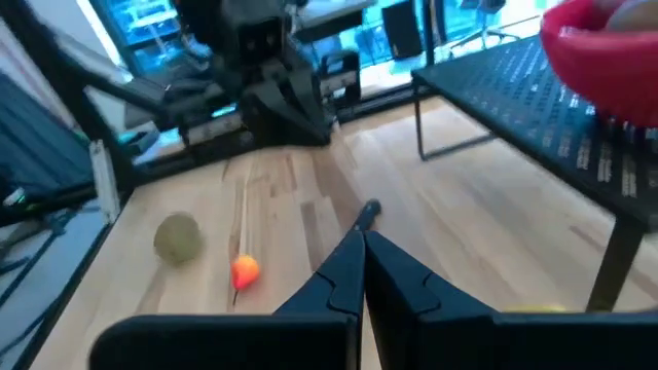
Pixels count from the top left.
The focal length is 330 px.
Give me the range from the camera to point (60,43). Report lengths in m.
Point (60,43) sits about 0.515 metres away.
Estimate how far from the lens point (322,217) is. Report lengths in m.
0.447 metres.
Depth to point (327,181), please. Report lengths in m.
Close to 0.514 metres.
Say the depth of point (491,188). Report lengths in m.
Approximately 0.416 metres.
